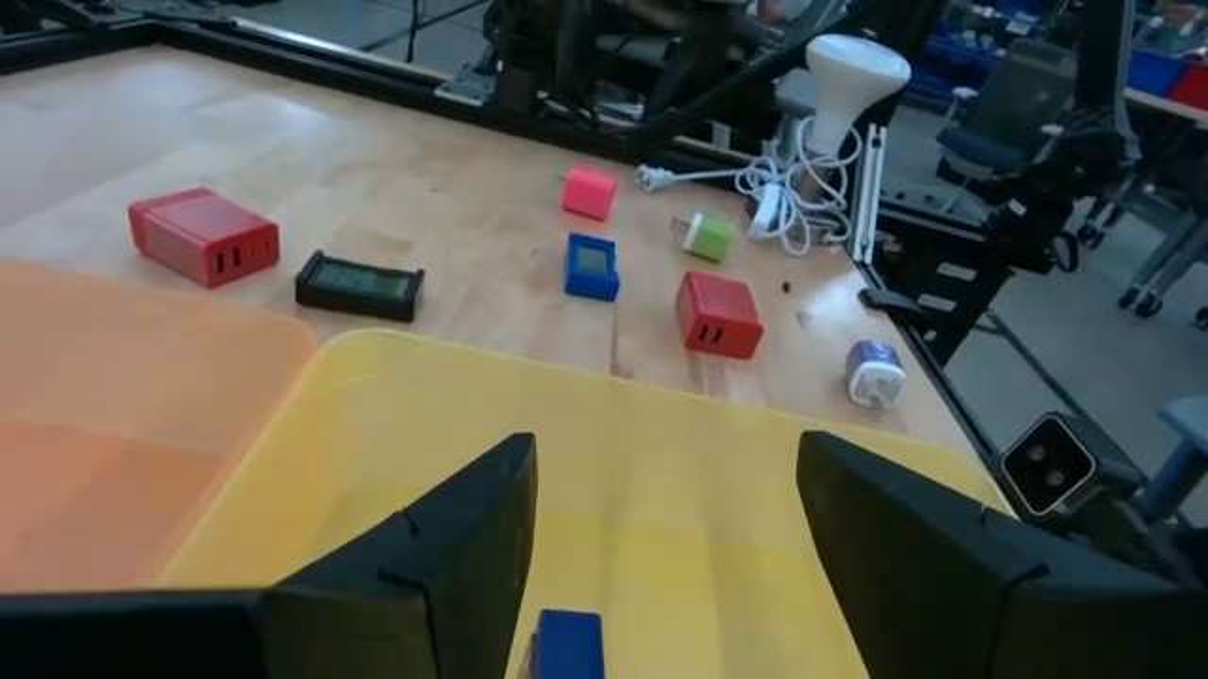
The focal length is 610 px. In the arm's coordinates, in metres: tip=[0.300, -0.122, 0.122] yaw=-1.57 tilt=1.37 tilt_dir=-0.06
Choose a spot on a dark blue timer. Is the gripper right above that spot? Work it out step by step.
Dark blue timer: pixel (569, 644)
Going straight down, the gripper lands at: (574, 648)
Error right in the image ≈ -0.002 m
Error up in the image ≈ 0.001 m
Image right, in the arm's axes = (cos(yaw), sin(yaw)) = (cos(-1.57), sin(-1.57)) = (0.001, -1.000)
Image up, in the arm's axes = (-sin(yaw), cos(yaw)) = (1.000, 0.001)
Move = error right * image right + error up * image up = -0.002 * (0.001, -1.000) + 0.001 * (1.000, 0.001) = (0.001, 0.002) m
Target = tip + move = (0.300, -0.122) + (0.001, 0.002) = (0.301, -0.120) m
Distance to move = sqrt(0.001^2 + 0.002^2) = 0.002 m
Lined up (within 0.02 m)? 0.002 < 0.02, so yes
